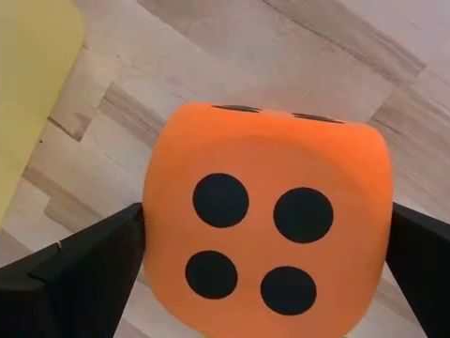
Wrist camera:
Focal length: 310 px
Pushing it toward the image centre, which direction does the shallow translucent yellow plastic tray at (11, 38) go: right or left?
Right
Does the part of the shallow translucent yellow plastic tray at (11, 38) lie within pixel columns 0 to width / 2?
Yes
